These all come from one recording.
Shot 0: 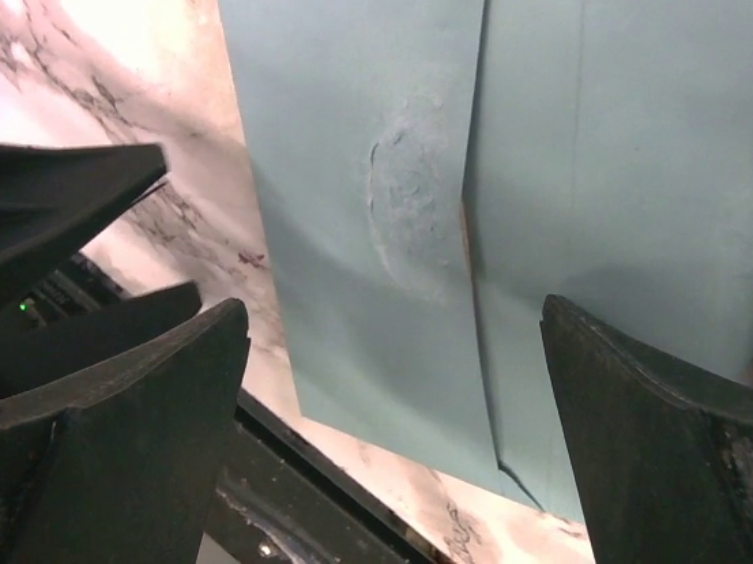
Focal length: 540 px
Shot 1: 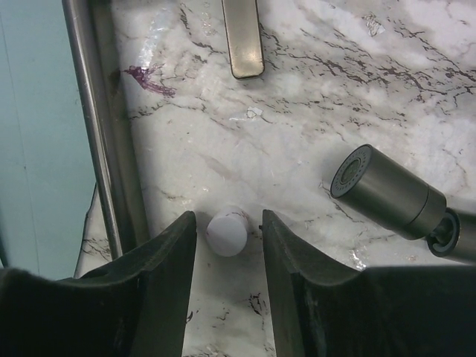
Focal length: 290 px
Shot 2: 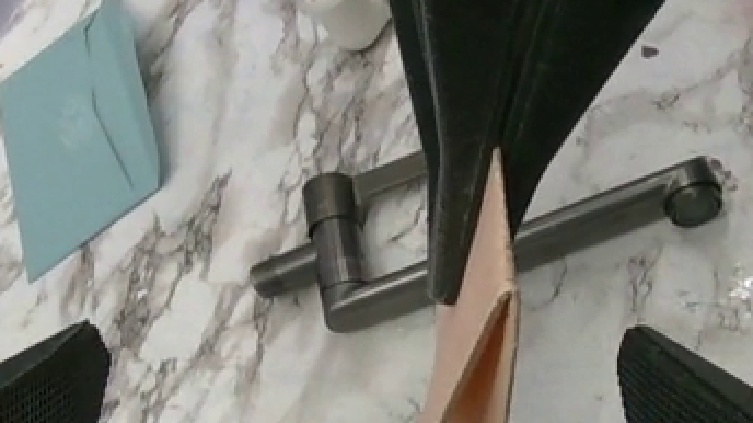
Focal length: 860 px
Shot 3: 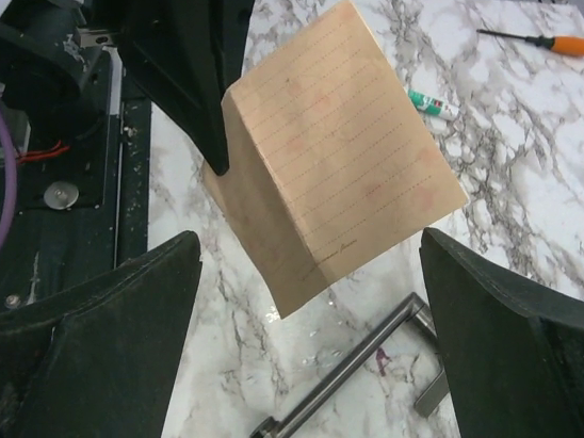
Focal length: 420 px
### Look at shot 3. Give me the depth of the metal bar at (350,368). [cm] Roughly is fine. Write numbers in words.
Thirty-six centimetres

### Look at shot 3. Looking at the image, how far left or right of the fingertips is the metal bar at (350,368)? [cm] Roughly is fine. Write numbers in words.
Three centimetres right

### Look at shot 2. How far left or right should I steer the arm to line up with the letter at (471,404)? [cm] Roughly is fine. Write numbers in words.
Two centimetres right

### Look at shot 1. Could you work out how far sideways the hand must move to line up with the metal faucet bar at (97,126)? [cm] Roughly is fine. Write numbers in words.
Six centimetres left

